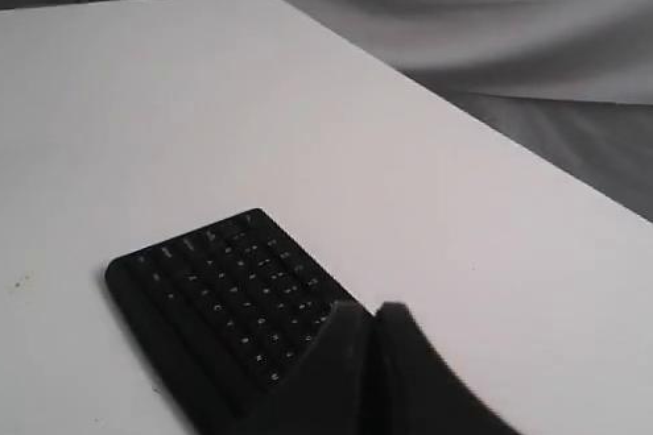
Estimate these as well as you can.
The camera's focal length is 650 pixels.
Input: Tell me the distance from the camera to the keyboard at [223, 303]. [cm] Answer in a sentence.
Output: The distance from the camera to the keyboard at [223, 303] comes out to 47.3 cm.
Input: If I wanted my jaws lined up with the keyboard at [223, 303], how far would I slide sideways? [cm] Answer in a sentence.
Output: The lateral move that lines the hand up with the keyboard at [223, 303] is 9.9 cm left.
